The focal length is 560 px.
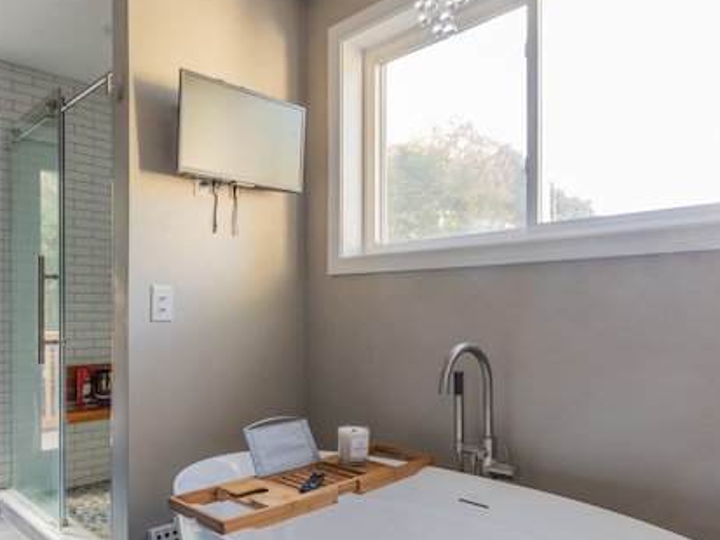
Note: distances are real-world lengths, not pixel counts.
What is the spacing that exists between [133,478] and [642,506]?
1.58 metres

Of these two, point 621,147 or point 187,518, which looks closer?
point 187,518

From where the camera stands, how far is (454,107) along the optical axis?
7.14 ft

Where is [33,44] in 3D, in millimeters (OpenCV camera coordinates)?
(-1691, -1167, 2833)

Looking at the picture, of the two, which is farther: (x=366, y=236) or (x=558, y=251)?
(x=366, y=236)

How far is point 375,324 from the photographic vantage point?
7.30ft

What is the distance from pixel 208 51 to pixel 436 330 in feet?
4.50

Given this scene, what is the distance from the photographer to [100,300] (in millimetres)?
3089

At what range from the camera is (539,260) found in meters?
1.78

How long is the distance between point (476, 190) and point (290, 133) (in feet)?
2.51

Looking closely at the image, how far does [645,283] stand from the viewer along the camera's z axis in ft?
5.24

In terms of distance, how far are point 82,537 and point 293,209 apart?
1.71 meters

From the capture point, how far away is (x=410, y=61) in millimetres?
2362

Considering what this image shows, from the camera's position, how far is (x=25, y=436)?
2781mm

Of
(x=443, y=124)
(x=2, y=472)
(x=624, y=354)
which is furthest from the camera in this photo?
(x=2, y=472)

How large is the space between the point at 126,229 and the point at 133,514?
0.99 metres

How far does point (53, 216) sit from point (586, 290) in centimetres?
226

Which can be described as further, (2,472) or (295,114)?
(2,472)

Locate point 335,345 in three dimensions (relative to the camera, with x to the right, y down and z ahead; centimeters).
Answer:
(-11, 32, 236)

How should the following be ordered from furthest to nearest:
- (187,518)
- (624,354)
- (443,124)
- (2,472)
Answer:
(2,472), (443,124), (624,354), (187,518)

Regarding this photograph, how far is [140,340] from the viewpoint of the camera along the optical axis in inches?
74.2

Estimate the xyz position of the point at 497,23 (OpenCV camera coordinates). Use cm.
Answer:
(48, -86, 208)

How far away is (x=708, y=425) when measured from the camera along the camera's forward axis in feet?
4.85
